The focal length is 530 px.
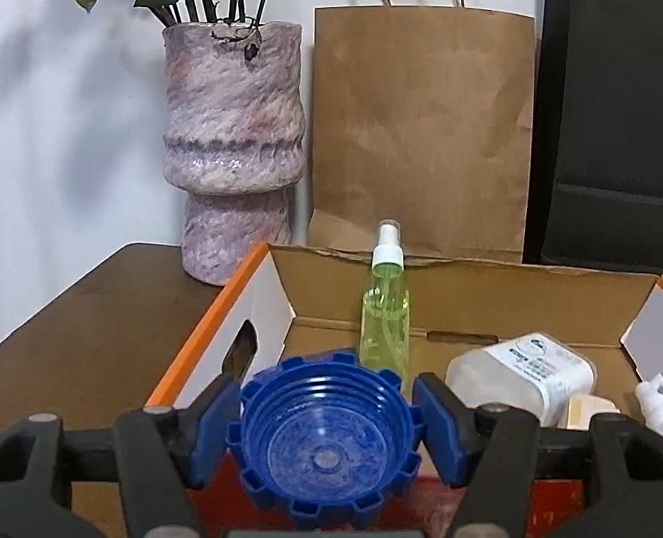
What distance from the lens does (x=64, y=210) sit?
0.627 m

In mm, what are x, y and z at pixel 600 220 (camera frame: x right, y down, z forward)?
(228, -40, 407)

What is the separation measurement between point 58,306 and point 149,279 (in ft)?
0.326

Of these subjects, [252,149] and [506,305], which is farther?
[252,149]

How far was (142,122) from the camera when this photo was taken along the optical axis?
22.20 inches

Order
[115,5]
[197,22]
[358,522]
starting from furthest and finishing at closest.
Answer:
[115,5]
[197,22]
[358,522]

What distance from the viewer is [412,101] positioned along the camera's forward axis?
0.450 m

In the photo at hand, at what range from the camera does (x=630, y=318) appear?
0.392m

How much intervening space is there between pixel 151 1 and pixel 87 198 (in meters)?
0.307

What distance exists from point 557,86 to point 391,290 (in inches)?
8.82

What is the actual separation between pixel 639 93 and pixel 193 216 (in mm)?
412

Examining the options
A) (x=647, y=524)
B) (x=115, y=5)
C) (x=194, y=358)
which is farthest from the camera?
(x=115, y=5)

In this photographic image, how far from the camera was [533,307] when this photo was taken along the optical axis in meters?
0.401

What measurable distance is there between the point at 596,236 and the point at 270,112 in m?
0.297

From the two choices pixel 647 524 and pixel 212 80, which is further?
pixel 212 80

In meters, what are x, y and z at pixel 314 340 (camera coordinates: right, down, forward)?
(-0.013, 0.055, 0.406)

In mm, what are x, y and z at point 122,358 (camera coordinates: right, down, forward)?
(-157, 68, 374)

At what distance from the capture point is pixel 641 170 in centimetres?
38.7

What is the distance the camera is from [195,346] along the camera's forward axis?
0.864ft

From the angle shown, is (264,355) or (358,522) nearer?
(358,522)

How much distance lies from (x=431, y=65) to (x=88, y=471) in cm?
43.1

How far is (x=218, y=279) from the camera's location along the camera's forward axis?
48.9cm

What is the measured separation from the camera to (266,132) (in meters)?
0.432
